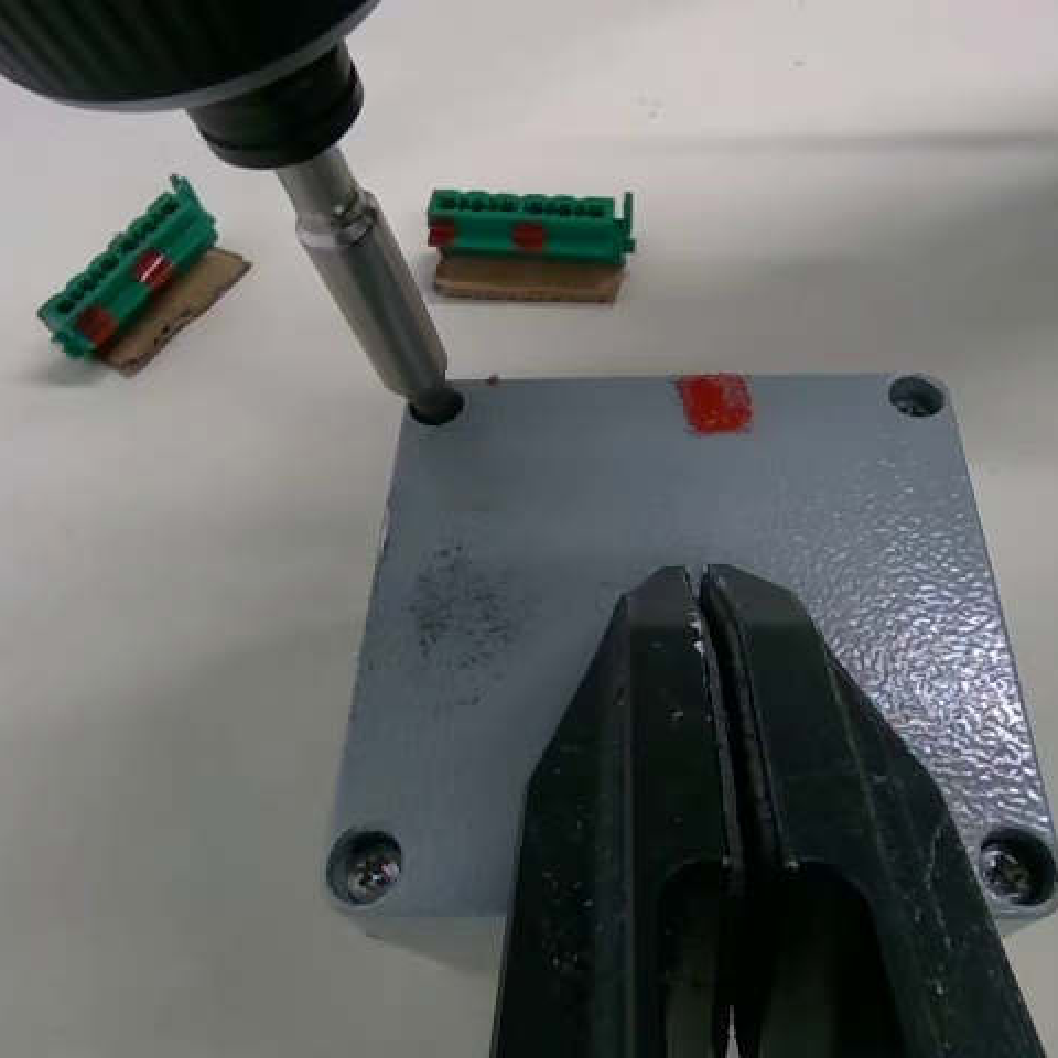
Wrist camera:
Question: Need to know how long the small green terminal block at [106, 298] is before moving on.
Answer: 0.04 m

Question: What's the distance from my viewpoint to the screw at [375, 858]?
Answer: 0.08 m

